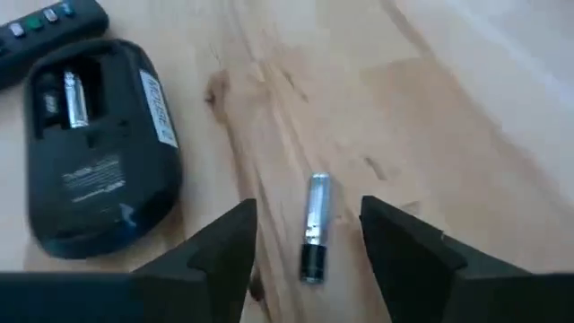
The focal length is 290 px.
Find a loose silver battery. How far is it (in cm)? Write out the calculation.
Position in the image: (315, 228)
Edges: (310, 283), (321, 173)
Size in the image = sqrt((321 - 310)**2 + (283 - 173)**2) = 111 px
Actual size ~ 4.7 cm
Depth = focal length * actual size / size in the image = 290 * 4.7 / 111 = 12.3 cm
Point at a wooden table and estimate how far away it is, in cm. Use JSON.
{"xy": [466, 117], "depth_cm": 14.9}
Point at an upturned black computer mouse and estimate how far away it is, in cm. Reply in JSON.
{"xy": [94, 143], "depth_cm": 12.0}
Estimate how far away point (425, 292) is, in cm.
6.7
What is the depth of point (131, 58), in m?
0.142
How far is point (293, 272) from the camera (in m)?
0.116
